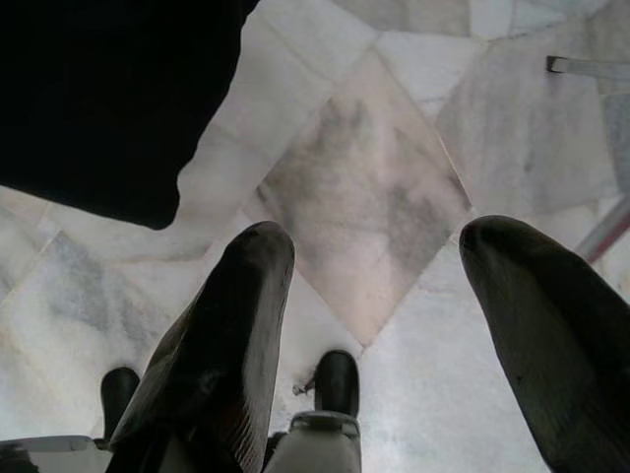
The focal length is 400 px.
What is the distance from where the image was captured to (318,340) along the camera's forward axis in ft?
2.128

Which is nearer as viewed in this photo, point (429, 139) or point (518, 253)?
point (518, 253)

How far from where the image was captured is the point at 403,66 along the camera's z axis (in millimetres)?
702

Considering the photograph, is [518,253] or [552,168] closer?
[518,253]

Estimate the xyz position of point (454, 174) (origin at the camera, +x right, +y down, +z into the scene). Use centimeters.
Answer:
(23.4, -10.0, 67.2)

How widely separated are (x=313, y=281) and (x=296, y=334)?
0.298ft

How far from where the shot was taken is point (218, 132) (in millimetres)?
707

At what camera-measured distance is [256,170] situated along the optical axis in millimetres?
693

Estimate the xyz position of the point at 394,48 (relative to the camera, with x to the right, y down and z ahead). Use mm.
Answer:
(140, -331, 707)

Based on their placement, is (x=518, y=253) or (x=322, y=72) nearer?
(x=518, y=253)

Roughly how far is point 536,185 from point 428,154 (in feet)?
0.614

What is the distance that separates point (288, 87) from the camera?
27.94 inches

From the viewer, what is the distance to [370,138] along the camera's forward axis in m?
0.688

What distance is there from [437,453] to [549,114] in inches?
23.24

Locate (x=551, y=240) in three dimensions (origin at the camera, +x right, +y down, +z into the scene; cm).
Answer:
(4.8, 0.1, 8.1)

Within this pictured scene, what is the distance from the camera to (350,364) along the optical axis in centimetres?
63.4

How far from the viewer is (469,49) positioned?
27.56 inches

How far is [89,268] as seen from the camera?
689 millimetres

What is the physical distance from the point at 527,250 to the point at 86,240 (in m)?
0.763

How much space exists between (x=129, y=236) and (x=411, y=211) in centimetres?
48.9

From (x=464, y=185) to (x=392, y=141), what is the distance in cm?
14.3
